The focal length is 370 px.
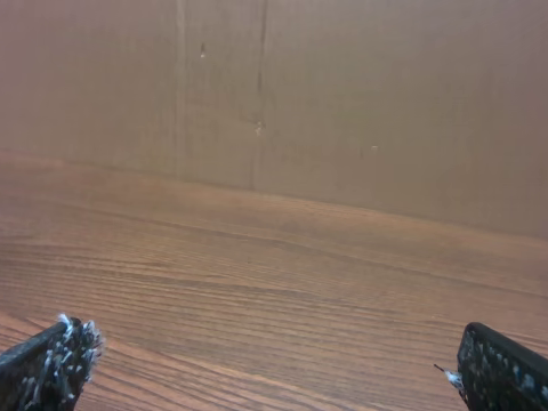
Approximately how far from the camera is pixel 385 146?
578mm

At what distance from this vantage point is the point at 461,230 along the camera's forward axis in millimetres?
576

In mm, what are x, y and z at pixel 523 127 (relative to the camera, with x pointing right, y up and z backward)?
(360, 113, -523)

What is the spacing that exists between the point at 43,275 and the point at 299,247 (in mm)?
298

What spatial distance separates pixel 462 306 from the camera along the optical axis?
15.97 inches

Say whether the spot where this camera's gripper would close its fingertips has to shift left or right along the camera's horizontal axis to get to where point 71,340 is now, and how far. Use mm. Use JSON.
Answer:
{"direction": "left", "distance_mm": 46}

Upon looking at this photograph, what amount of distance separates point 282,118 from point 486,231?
0.372 meters

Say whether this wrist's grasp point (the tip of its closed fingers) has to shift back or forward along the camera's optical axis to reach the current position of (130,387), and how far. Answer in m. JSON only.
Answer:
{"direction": "forward", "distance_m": 0.194}

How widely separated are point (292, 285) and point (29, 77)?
628 millimetres

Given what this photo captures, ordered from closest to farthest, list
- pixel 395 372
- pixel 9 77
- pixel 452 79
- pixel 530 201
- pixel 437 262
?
pixel 395 372 < pixel 437 262 < pixel 452 79 < pixel 530 201 < pixel 9 77

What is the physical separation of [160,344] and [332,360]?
6.01 inches

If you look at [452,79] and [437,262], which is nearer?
[437,262]

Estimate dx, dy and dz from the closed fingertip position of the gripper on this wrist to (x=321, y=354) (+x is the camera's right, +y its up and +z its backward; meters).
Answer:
(0.041, -0.099, -0.236)

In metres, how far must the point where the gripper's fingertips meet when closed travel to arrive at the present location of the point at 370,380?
0.255

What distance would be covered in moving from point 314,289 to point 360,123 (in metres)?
0.287

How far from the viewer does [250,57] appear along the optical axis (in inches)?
22.74

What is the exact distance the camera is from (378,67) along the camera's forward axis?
0.540 metres

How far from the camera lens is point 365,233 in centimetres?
54.2

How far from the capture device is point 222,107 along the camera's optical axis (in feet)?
2.026

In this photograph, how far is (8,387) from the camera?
6.5 cm

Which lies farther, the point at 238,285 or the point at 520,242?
the point at 520,242

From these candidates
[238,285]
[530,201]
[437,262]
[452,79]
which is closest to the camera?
[238,285]

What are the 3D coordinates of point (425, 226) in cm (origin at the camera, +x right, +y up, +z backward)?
(23.7, -3.3, -57.5)

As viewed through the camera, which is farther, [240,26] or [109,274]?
[240,26]

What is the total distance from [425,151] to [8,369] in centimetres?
58.4

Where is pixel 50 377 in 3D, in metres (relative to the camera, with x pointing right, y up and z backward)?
(-0.045, -0.035, -0.075)

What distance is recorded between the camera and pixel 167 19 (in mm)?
587
